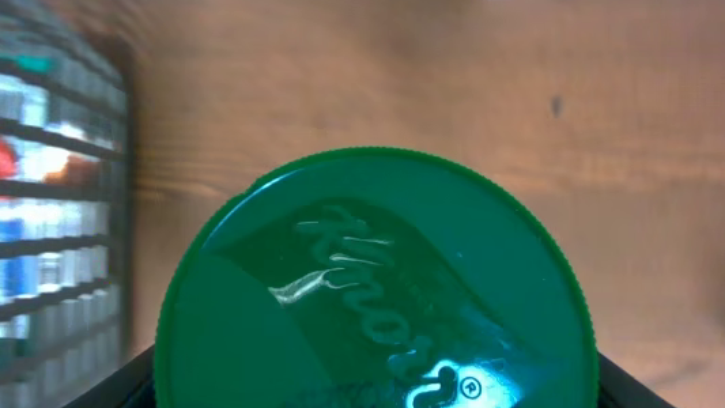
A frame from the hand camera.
Is the spot at 342,204 more in the foreground than the spot at 619,29? Return JSON.
Answer:
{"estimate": true}
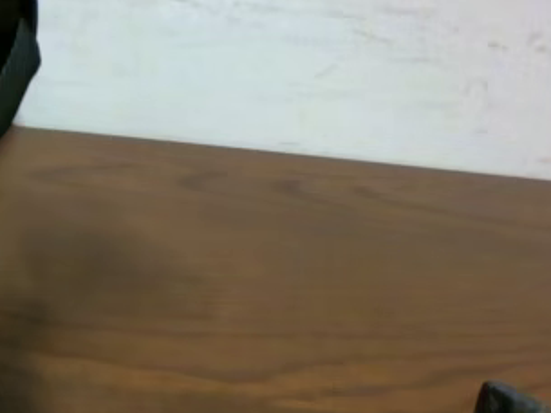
Is the spot at 338,33 more in the foreground than the spot at 499,348? Return JSON.
Answer:
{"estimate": false}
